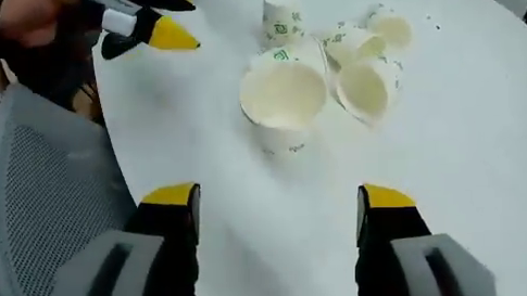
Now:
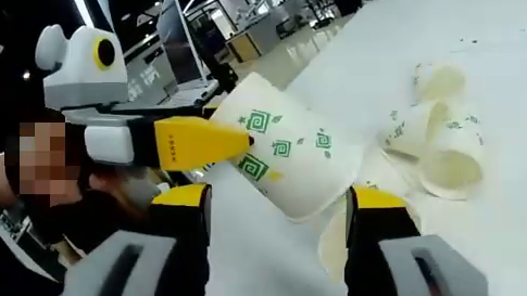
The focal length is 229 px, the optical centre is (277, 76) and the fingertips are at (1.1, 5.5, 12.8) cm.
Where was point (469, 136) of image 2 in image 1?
[390, 73]
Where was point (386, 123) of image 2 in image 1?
[331, 27]
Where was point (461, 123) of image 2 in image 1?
[388, 60]
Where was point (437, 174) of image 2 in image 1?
[351, 84]
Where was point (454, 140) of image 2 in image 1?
[377, 67]
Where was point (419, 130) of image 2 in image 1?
[354, 45]
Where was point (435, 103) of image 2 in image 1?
[376, 35]
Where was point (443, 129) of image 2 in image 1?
[373, 56]
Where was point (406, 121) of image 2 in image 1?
[347, 34]
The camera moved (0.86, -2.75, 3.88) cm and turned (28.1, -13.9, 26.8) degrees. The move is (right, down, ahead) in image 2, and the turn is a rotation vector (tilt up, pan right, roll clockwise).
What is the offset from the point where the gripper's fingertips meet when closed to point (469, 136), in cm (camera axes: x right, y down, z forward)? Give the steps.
In image 1: (390, 73)
Lens distortion: too large to triangulate
Estimated depth ≈ 15.0 cm
Right of the camera ≈ 17.8 cm
Down from the camera ≈ 5.5 cm
From the fingertips = (right, down, depth) − fingertips = (17.8, 5.5, 15.0) − (1.1, 5.5, 12.8) = (16.7, 0.0, 2.2) cm
Between the fingers? no
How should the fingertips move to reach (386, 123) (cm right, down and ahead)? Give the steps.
In image 1: (331, 27)
Lens distortion: too large to triangulate
Estimated depth ≈ 26.0 cm
Right of the camera ≈ 13.7 cm
Down from the camera ≈ 5.8 cm
From the fingertips = (right, down, depth) − fingertips = (13.7, 5.8, 26.0) − (1.1, 5.5, 12.8) = (12.6, 0.3, 13.2) cm
Between the fingers? no
